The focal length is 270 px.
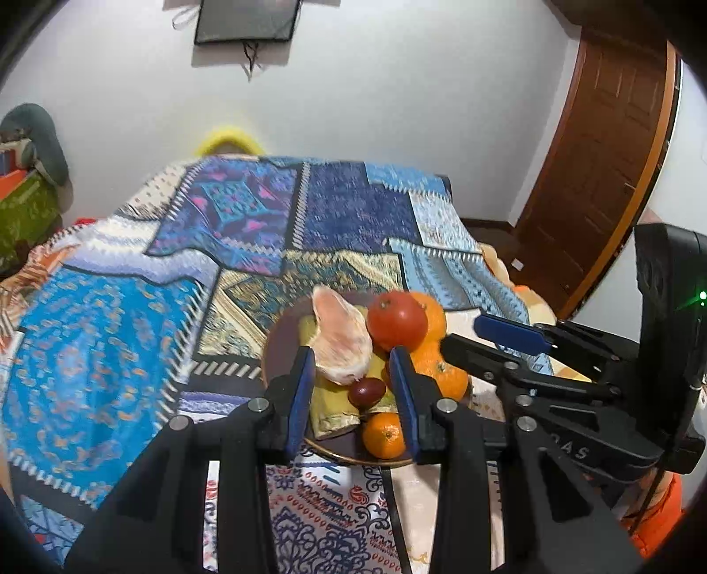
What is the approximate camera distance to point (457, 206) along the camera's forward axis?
1.72m

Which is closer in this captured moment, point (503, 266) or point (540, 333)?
point (540, 333)

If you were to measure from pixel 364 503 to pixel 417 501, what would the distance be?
0.04 meters

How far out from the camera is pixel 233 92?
83.4cm

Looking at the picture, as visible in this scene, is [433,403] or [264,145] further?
[264,145]

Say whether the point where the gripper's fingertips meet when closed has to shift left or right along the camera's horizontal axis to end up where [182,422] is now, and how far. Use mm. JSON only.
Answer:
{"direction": "left", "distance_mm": 53}

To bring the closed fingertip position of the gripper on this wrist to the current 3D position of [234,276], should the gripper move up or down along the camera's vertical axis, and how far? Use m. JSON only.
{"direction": "up", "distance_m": 0.045}

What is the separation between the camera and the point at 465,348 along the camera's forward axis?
0.14m

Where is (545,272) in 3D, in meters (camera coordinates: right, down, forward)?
(1.428, -0.094, 1.669)

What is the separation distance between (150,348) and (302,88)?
3.824ft

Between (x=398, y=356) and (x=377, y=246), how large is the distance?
0.30 metres

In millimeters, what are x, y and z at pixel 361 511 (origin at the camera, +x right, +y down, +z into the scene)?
(5, 165, 147)

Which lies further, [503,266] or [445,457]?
[503,266]

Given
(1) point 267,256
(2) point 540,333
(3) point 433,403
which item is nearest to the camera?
(3) point 433,403

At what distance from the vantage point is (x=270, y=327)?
10.24 inches

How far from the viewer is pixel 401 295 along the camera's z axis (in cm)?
20.8

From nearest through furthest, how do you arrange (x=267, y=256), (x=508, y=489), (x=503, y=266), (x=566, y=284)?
(x=508, y=489), (x=267, y=256), (x=503, y=266), (x=566, y=284)

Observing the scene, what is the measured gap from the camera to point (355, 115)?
1.09 metres

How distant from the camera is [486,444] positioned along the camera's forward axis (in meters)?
0.06

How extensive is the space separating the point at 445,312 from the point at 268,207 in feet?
1.00

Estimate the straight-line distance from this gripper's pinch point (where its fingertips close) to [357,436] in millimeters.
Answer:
95

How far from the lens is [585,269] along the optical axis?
136.1cm

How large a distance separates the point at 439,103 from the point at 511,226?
4.278 ft

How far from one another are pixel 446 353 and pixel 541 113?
2168 millimetres

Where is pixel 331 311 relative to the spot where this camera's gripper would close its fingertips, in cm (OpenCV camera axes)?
(-1.9, -1.3, 9.1)

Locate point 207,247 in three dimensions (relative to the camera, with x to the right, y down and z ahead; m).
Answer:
(-0.173, -0.044, 0.286)

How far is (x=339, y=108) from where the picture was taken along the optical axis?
3.434ft
